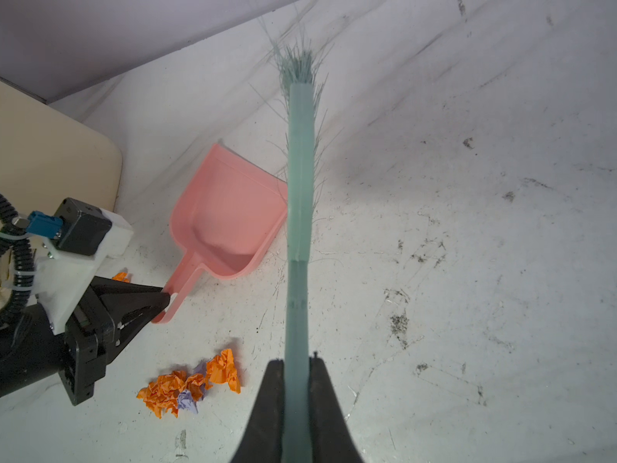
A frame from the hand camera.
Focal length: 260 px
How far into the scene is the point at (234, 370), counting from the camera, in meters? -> 0.285 meters
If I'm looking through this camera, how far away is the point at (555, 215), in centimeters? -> 22.0 centimeters
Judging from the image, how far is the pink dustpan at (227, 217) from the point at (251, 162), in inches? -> 2.8 inches
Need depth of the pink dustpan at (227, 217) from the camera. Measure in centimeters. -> 32.7 centimeters
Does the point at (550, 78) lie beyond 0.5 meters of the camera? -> no
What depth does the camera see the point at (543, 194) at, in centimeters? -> 22.5 centimeters
